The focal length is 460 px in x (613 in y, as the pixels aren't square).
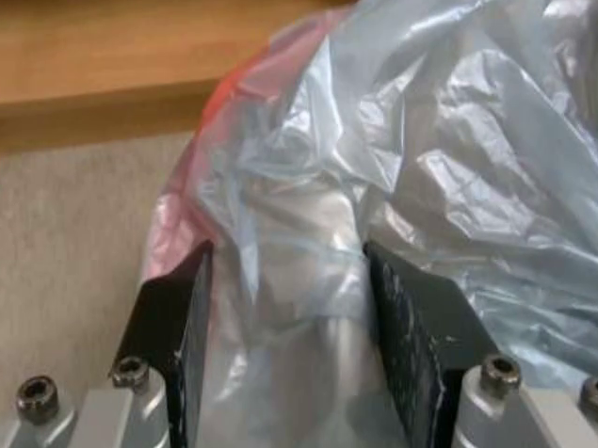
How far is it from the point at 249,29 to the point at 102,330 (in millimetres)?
232

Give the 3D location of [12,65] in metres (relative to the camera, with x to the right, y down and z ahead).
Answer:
(-0.243, -0.102, 0.372)

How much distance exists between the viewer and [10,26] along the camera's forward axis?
1.269 ft

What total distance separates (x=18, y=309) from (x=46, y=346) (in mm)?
38

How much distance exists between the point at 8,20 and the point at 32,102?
7.5 cm

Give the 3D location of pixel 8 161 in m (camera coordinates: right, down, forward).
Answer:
(-0.277, -0.046, 0.415)

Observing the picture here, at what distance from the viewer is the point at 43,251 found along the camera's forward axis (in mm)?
387

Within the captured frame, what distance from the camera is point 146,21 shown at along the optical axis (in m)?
0.403

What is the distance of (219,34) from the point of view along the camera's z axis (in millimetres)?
405

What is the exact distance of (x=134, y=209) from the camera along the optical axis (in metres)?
0.411

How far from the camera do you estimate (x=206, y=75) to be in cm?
38.7

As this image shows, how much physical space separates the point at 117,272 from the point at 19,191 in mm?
117

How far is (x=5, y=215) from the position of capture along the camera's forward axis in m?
0.395

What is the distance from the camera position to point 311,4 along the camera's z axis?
42.7 cm

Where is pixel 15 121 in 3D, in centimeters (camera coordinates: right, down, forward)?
(-25.3, -6.9, 38.9)

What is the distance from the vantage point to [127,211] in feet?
1.345
